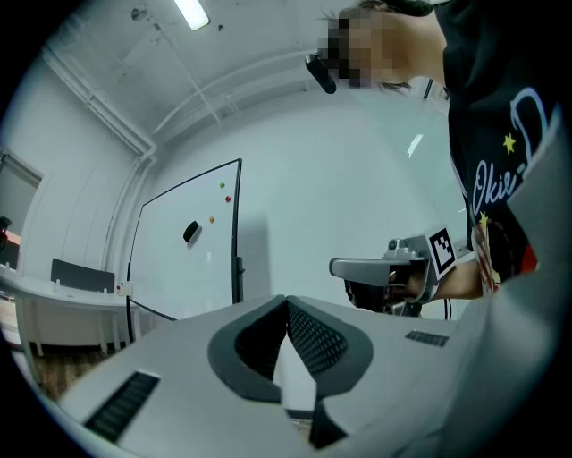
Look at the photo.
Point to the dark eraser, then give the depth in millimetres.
(190, 233), 589 mm
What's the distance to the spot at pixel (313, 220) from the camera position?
approximately 846 mm
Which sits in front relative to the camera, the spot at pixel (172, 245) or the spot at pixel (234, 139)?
the spot at pixel (172, 245)
